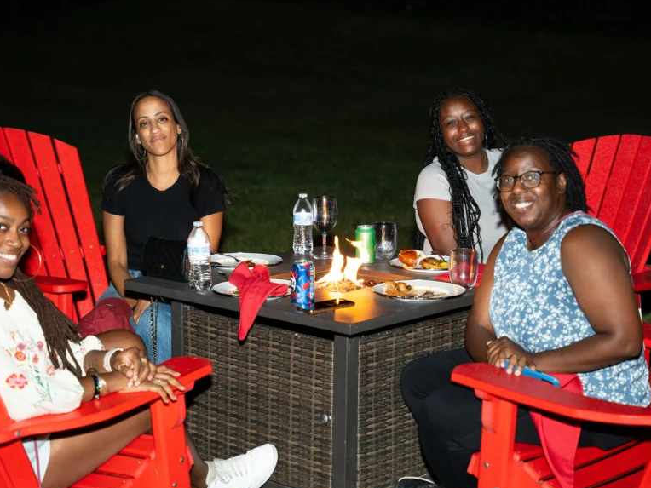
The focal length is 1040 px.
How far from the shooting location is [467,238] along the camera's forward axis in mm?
5231

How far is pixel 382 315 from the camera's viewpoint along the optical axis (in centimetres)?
377

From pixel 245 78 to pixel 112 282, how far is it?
58.4 feet

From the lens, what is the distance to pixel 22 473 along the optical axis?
300 cm

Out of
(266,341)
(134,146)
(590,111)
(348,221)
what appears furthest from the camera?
(590,111)

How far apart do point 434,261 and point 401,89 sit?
16581mm

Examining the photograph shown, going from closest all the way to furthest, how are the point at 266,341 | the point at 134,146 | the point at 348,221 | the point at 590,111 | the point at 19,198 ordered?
the point at 19,198
the point at 266,341
the point at 134,146
the point at 348,221
the point at 590,111

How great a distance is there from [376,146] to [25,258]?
10225 mm

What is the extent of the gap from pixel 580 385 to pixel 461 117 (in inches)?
80.7

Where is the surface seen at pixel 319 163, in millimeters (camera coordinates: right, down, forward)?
(-72, -1055, 13489)

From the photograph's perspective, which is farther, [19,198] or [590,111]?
[590,111]

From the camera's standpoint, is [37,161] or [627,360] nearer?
[627,360]

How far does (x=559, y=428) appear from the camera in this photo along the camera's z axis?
3.29 meters

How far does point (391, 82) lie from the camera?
2170 centimetres

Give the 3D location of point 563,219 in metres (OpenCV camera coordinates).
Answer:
(0.81, -0.08, 3.56)

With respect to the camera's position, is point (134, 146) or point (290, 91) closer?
point (134, 146)

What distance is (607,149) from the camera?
5342 mm

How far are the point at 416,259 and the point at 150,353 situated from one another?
50.3 inches

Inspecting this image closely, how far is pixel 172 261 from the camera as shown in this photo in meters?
4.27

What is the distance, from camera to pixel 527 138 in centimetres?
374

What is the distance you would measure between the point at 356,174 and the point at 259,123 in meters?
5.55

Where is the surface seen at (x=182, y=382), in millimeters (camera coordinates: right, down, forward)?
(-453, 441, 3279)

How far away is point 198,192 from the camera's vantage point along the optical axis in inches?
203
